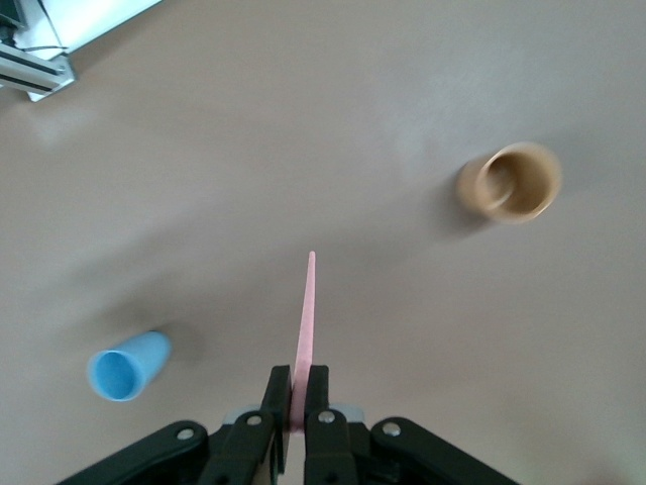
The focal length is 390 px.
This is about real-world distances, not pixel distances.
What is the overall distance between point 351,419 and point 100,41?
678 mm

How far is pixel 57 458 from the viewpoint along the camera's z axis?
2.406 ft

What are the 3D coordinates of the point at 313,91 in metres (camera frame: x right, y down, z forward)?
(-0.017, -0.216, 0.552)

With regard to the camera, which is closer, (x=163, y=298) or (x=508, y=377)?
(x=508, y=377)

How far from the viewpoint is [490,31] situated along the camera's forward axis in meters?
0.508

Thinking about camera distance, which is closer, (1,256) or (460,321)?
(460,321)

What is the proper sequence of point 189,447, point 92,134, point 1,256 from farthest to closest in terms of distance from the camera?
point 1,256 → point 92,134 → point 189,447

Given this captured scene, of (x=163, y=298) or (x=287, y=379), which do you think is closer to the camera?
(x=287, y=379)

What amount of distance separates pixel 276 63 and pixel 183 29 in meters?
0.147

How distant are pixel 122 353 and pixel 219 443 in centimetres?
50.8

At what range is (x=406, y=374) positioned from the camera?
1.992 ft

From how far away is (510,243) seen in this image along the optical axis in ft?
1.809

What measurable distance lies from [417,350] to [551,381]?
0.664 feet

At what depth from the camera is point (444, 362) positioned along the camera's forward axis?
59.5 cm

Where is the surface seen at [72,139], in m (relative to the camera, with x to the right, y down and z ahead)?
(-0.403, -0.166, 0.616)

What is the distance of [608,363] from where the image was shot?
56.2 centimetres

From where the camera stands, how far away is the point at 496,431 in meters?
0.604

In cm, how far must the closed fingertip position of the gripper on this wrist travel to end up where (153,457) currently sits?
7.4

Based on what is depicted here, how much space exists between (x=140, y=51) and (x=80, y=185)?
0.234m

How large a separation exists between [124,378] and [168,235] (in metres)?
0.228

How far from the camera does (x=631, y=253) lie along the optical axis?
1.743 ft

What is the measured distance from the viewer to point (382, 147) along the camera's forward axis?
0.553m

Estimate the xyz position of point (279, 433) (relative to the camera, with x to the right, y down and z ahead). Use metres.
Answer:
(-0.015, 0.060, 0.124)

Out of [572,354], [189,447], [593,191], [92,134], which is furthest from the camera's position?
[92,134]

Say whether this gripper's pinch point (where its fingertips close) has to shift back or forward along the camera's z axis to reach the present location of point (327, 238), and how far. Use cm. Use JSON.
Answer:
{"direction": "forward", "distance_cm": 42.3}

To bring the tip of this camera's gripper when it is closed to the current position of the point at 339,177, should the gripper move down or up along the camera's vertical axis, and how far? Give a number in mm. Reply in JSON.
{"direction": "up", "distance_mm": 157}

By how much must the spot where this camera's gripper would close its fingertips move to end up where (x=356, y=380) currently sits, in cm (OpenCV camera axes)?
(6.0, 15.7, 45.6)
